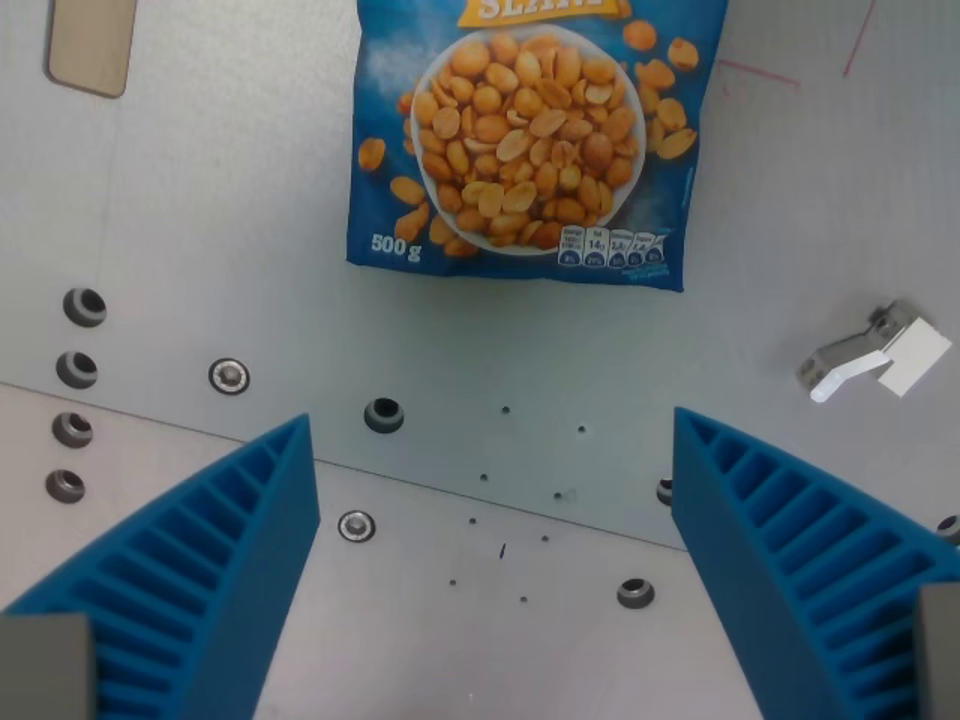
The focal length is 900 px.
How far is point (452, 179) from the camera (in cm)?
35.6
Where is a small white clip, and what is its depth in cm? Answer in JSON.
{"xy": [878, 357], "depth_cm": 39.2}
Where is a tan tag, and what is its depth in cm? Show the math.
Position in the image: (93, 45)
Edges: (49, 42), (129, 50)
Size in the image = √((129 - 49)² + (50 - 42)²) = 80 px
True size ≈ 3.1 cm
Distance from the camera = focal length · true size / size in the image = 900 · 3.1 / 80 = 34.9 cm
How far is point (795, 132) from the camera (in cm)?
36.6
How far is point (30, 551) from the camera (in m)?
0.46
